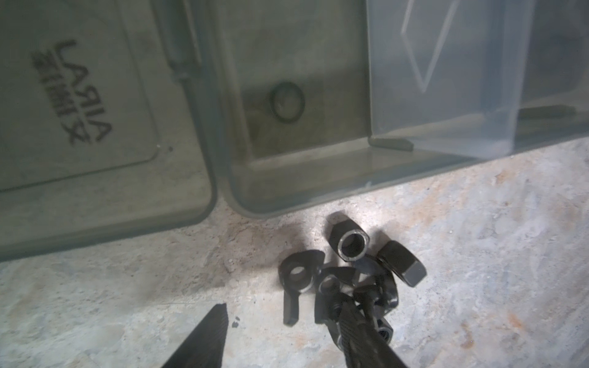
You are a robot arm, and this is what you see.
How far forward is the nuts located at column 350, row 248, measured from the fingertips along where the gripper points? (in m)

about 0.025 metres

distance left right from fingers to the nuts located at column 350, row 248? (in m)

right 0.036 metres

